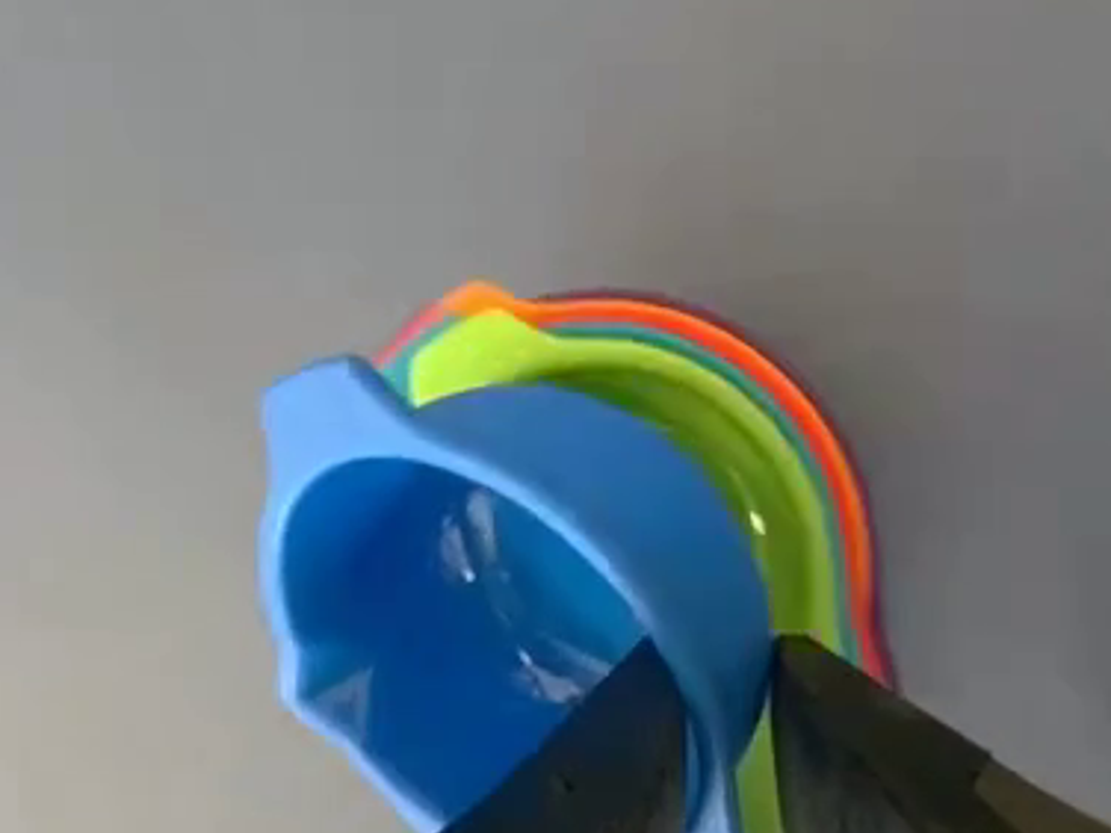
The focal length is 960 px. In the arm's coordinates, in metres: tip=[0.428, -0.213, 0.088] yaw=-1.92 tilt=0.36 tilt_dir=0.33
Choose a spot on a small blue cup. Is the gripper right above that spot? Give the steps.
Small blue cup: pixel (497, 533)
Going straight down, the gripper lands at: (728, 676)
Gap right in the picture ≈ -0.035 m
Gap up in the picture ≈ 0.014 m
Picture right, in the arm's axes = (cos(yaw), sin(yaw)) = (cos(-1.92), sin(-1.92)) = (-0.342, -0.940)
Picture up, in the arm's axes = (-sin(yaw), cos(yaw)) = (0.940, -0.342)
Move = gap right × picture right + gap up × picture up = -0.035 × (-0.342, -0.940) + 0.014 × (0.940, -0.342) = (0.025, 0.028) m
New position = tip + move = (0.428, -0.213) + (0.025, 0.028) = (0.453, -0.185) m
Distance to move = √(0.025² + 0.028²) = 0.038 m
Lined up (within 0.02 m)? 0.038 ≥ 0.02, so no
